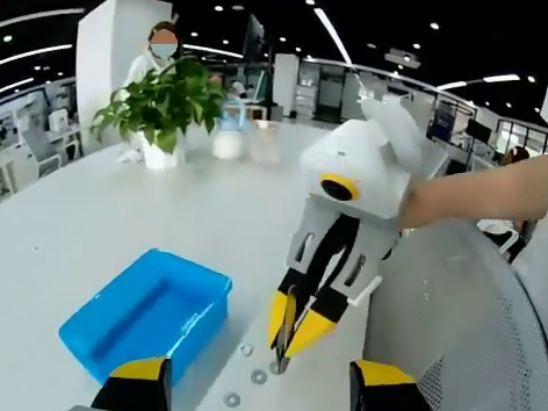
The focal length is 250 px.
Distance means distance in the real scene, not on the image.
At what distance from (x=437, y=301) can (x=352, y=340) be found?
11.3 centimetres

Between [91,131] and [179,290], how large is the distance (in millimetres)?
3061

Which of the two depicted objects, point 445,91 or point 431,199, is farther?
point 445,91

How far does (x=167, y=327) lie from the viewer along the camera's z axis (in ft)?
0.761

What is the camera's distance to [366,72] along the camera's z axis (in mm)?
4842

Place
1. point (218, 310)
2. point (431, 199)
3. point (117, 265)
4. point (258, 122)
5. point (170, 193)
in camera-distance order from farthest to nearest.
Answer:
1. point (258, 122)
2. point (170, 193)
3. point (117, 265)
4. point (218, 310)
5. point (431, 199)

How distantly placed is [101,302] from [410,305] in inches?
14.45

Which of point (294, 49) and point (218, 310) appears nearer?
point (218, 310)

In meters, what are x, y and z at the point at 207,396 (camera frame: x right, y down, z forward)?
(-0.062, 0.176, 0.171)

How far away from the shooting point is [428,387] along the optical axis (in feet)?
0.527

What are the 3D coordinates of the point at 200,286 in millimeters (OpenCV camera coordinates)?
(-87, 93, 267)

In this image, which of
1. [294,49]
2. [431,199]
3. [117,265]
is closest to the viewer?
[431,199]

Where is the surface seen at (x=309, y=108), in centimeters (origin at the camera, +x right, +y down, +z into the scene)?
(88.1, -242.8, 572.7)

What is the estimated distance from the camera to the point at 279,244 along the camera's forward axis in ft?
1.317

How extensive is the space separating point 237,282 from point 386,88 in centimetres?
597.5

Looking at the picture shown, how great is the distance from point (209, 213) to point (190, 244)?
10.7 cm

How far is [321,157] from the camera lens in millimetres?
148

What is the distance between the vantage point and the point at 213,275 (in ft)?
0.826

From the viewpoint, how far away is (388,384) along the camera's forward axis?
6.9 cm

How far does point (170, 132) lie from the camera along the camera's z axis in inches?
22.96

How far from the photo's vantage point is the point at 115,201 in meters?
0.495

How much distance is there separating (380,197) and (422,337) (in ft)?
0.631

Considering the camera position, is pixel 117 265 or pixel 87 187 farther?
pixel 87 187
